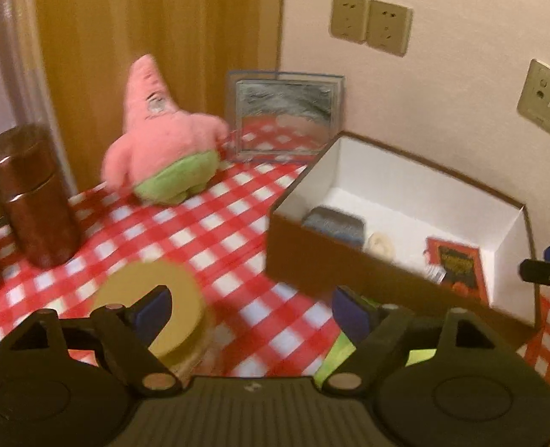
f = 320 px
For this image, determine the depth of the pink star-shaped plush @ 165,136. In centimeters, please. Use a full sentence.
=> The distance between the camera and the pink star-shaped plush @ 165,136 comes out to 43.4 cm.
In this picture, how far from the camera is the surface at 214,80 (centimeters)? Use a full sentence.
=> From the viewpoint of this photo, the surface at 214,80 is 59.0 cm away.
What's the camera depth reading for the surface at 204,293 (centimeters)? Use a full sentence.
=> Looking through the camera, the surface at 204,293 is about 39.0 cm away.
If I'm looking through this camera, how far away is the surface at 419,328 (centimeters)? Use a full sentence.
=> The camera is separated from the surface at 419,328 by 8.7 cm.
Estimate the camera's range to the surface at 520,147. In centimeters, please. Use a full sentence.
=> From the viewpoint of this photo, the surface at 520,147 is 36.8 cm away.
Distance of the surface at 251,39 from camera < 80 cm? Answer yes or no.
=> yes
